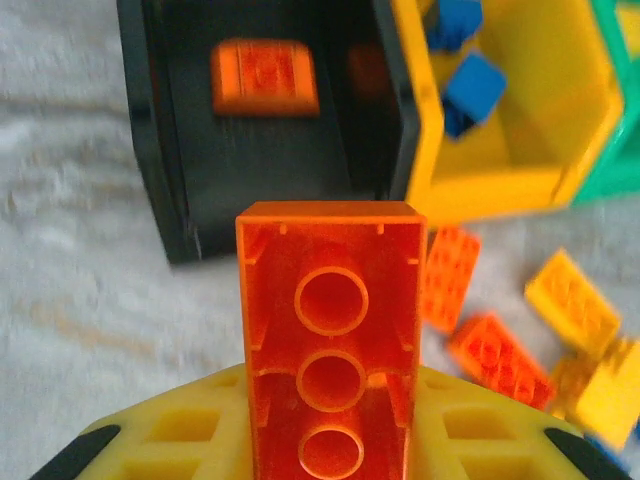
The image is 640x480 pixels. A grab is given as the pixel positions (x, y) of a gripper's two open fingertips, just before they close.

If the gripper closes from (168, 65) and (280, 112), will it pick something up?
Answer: No

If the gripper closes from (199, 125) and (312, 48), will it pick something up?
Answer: No

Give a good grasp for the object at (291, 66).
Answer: [[251, 138], [283, 39]]

